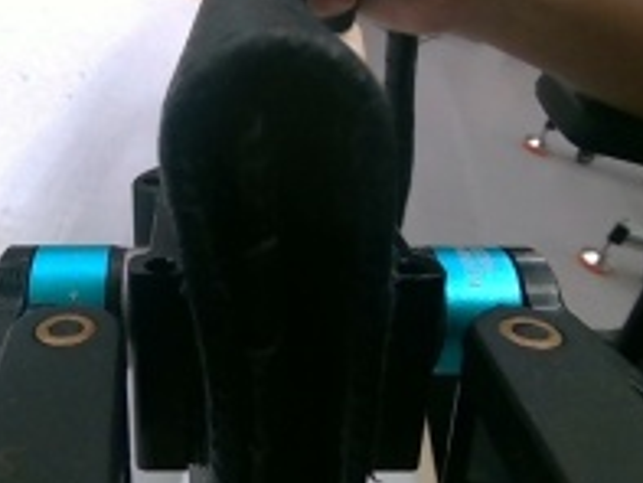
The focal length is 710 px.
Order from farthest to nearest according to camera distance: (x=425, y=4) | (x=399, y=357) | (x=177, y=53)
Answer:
1. (x=177, y=53)
2. (x=425, y=4)
3. (x=399, y=357)

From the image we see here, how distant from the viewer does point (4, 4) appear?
41.8cm

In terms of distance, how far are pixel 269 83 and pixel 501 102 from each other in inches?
103.91

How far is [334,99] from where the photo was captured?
0.07 metres

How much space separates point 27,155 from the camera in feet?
1.00

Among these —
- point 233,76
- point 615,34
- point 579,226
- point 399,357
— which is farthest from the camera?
point 579,226

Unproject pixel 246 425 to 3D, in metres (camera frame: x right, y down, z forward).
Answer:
(-0.008, 0.020, 0.077)

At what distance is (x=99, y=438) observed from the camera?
0.198 ft

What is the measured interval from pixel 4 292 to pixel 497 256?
6.5 cm

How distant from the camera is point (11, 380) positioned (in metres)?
0.07

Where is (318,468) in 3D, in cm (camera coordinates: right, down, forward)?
(-0.1, 2.5, 7.9)

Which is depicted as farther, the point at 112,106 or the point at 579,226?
the point at 579,226

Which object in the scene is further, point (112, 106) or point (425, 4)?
point (112, 106)

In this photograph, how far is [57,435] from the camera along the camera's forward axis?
0.196 feet

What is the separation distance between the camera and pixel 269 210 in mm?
69

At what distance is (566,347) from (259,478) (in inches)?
1.41

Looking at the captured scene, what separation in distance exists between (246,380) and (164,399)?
0.02 metres

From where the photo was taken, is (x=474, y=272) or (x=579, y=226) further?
(x=579, y=226)

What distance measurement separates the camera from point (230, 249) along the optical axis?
0.230 feet

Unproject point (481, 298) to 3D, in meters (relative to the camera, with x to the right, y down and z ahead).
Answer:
(0.020, 0.007, 0.094)

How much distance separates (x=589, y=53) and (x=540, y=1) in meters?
0.04

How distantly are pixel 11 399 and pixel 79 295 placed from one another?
26 millimetres

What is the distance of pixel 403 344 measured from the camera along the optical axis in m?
0.09
